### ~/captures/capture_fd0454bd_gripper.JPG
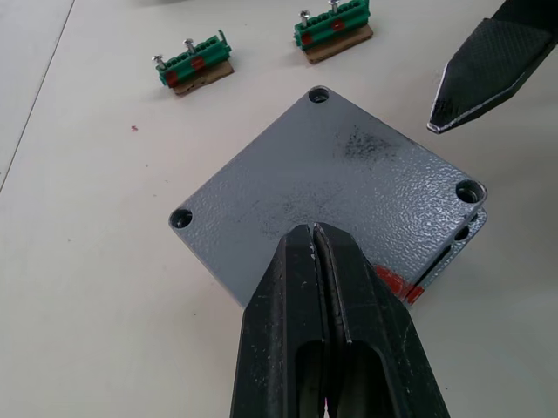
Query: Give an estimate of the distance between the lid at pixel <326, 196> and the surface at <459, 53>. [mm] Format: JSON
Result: {"value_mm": 69}
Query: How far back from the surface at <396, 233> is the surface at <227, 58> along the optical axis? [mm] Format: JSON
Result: {"value_mm": 118}
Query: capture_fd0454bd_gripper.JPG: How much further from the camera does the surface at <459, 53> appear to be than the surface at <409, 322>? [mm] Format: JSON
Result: {"value_mm": 54}
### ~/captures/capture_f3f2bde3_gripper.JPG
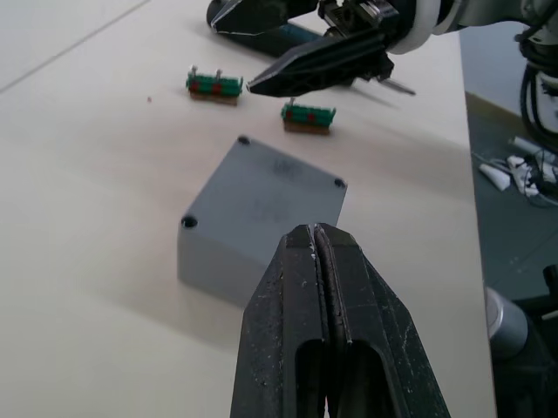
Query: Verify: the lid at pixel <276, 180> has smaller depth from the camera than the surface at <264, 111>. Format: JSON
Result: {"value": true}
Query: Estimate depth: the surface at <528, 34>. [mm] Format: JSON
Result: {"value_mm": 264}
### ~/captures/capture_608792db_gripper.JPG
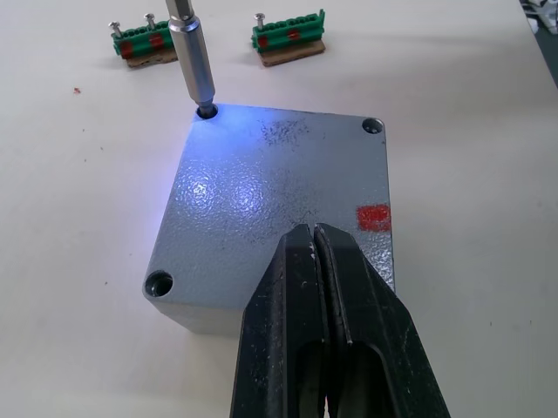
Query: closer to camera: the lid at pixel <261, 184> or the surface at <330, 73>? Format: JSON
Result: {"value": "lid at pixel <261, 184>"}
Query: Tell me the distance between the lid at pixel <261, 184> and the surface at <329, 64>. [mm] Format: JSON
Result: {"value_mm": 139}
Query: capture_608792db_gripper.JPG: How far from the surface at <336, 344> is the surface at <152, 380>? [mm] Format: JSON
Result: {"value_mm": 98}
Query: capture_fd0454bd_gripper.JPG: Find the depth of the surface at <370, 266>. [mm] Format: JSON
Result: {"value_mm": 77}
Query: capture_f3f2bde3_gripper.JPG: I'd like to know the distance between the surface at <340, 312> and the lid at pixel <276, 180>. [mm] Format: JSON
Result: {"value_mm": 125}
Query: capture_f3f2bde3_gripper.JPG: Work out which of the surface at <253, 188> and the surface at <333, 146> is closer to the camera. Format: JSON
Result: {"value": "surface at <253, 188>"}
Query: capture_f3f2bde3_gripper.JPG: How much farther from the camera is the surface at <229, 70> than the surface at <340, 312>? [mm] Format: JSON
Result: {"value_mm": 263}
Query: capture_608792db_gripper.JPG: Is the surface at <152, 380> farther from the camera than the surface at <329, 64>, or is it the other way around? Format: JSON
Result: {"value": "surface at <329, 64>"}
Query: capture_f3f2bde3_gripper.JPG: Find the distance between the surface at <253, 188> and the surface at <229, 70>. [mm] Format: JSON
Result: {"value_mm": 196}
